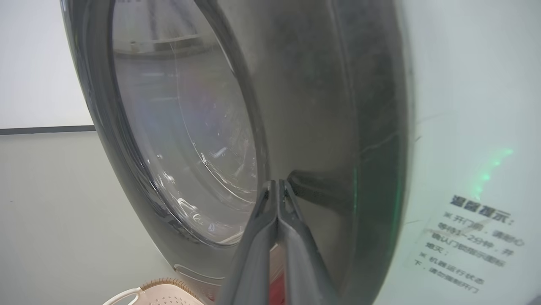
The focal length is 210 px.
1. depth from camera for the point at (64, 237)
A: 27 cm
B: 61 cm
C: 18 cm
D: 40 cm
B: 61 cm
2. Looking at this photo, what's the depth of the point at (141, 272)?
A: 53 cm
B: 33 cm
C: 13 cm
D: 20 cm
A: 53 cm
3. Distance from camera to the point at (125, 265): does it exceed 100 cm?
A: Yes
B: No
B: No
